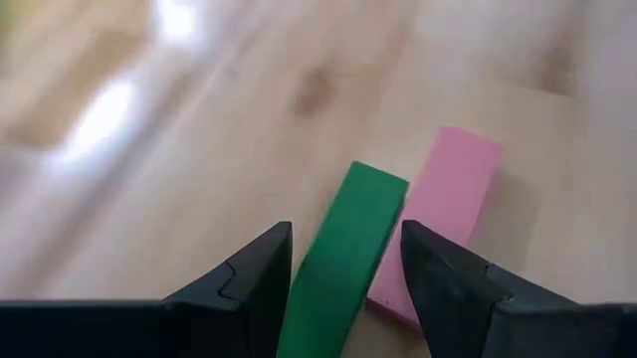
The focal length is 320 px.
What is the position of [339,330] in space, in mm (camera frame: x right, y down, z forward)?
(6, 48, 103)

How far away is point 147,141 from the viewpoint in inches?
6.02

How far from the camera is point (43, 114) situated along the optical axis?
16.6 cm

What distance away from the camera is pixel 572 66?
0.486 ft

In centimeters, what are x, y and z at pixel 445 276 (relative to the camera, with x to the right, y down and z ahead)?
(2.9, 2.2, 7.6)

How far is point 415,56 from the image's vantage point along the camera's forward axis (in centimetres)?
15.9

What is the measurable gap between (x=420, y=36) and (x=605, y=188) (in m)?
0.105

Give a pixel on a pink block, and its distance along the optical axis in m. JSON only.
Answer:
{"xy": [437, 221], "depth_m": 0.108}

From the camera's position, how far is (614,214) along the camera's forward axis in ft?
0.389

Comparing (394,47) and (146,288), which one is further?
(394,47)

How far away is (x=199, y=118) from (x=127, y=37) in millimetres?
82

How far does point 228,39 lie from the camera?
0.177 meters

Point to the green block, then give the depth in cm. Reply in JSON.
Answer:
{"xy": [342, 253], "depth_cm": 11.2}

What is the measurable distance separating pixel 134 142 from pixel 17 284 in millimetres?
73

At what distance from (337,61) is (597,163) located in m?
0.120

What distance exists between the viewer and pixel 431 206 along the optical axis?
0.111m

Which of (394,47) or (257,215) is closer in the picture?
(257,215)

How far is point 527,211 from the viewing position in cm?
12.2

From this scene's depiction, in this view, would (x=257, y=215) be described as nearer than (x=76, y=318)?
No
